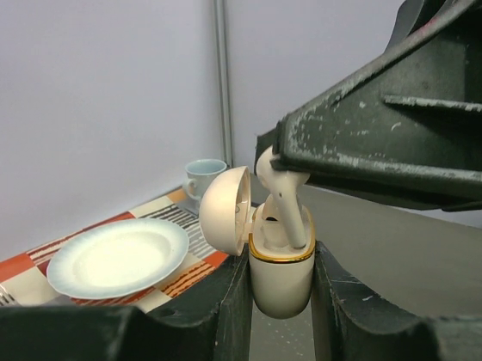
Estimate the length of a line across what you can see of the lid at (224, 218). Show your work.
Real size ~ 2.8 cm
Edge pixels: (224, 172), (224, 252)
Size in the image = 252 - 172 = 80 px
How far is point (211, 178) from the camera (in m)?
0.676
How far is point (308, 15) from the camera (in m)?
0.742
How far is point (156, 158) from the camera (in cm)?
80.2
